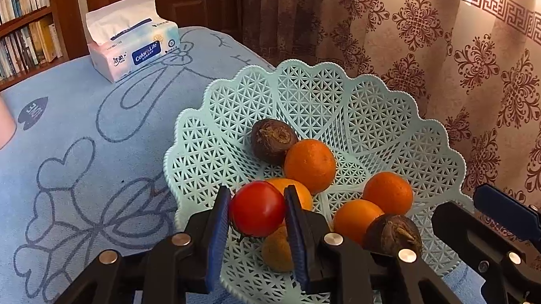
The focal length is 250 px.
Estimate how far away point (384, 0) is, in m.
0.430
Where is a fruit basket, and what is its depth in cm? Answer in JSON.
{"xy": [373, 128], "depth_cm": 21.2}
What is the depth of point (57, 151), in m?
0.197
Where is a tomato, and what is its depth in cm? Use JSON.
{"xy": [258, 208], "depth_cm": 10.4}
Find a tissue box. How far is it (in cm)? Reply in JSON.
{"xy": [120, 47], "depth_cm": 28.0}
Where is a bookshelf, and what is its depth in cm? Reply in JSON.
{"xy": [67, 33], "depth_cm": 77.5}
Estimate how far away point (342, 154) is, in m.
0.212
